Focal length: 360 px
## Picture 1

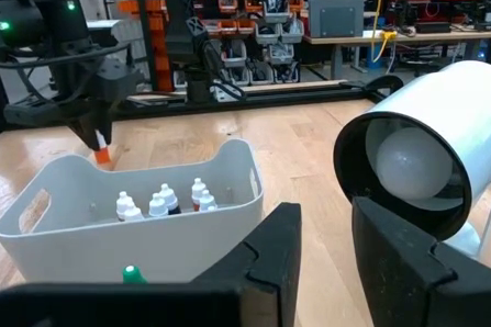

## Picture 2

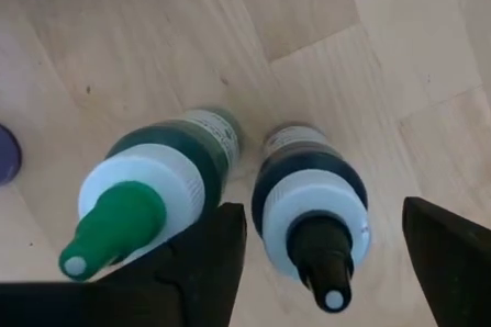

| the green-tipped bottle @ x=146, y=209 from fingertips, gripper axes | left: 4.1 cm; up: 1.8 cm; back: 3.1 cm |
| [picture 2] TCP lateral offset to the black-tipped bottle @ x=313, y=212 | left: 0.5 cm |
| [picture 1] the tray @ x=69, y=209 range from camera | 35.8 cm |
